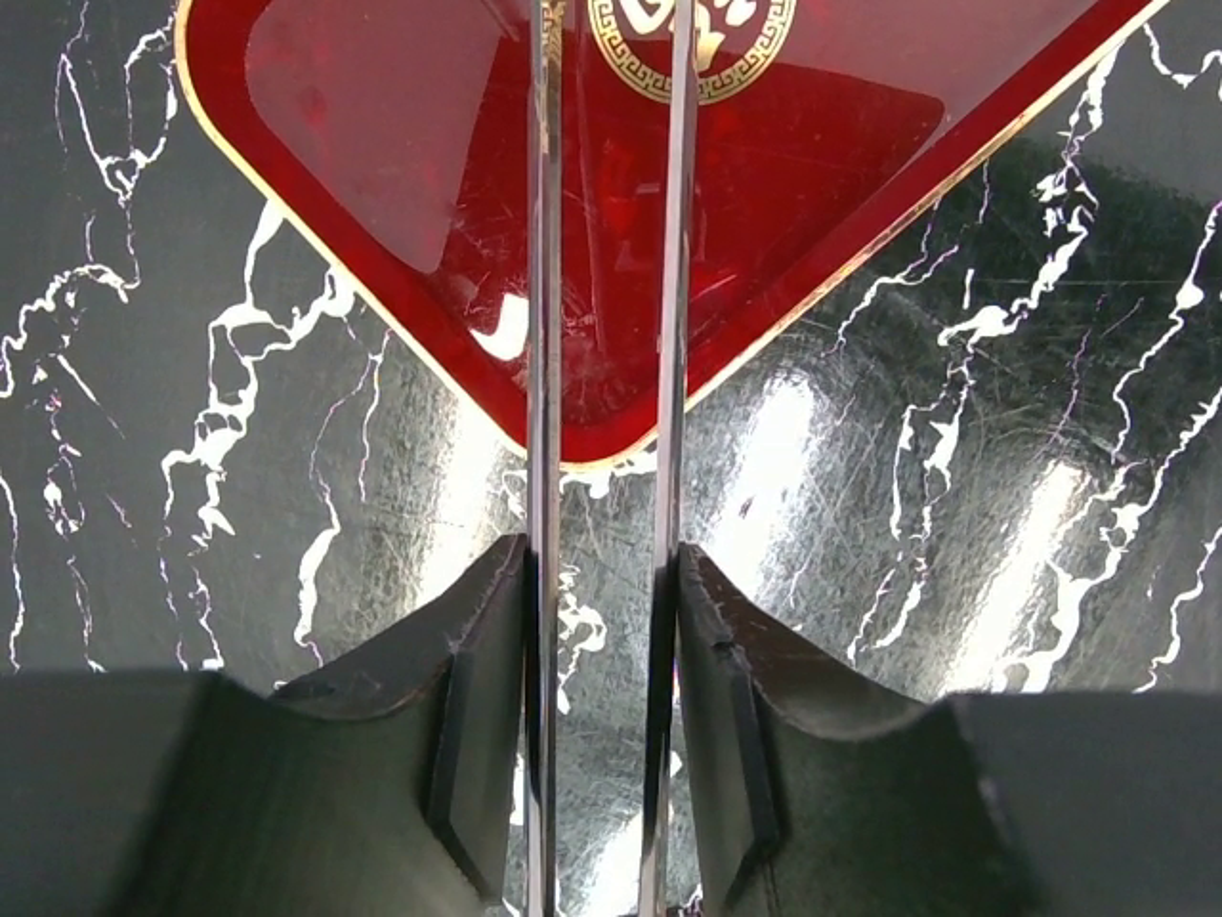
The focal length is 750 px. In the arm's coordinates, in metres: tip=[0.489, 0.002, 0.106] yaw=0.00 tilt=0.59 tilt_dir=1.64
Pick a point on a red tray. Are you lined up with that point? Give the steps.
Red tray: at (371, 113)
Where the gripper would land: (618, 454)
Error right in the image ≈ -0.073 m
Error up in the image ≈ 0.098 m
Image right, in the arm's axes = (cos(yaw), sin(yaw)) = (cos(0.00), sin(0.00)) = (1.000, 0.000)
Image up, in the arm's axes = (-sin(yaw), cos(yaw)) = (0.000, 1.000)
Move = error right × image right + error up × image up = -0.073 × (1.000, 0.000) + 0.098 × (0.000, 1.000) = (-0.073, 0.098) m
Target = tip + move = (0.489, 0.002) + (-0.073, 0.098) = (0.416, 0.100) m
Length of the move = √((-0.073)² + 0.098²) = 0.122 m
Lined up (within 0.02 m)? 0.122 ≥ 0.02, so no
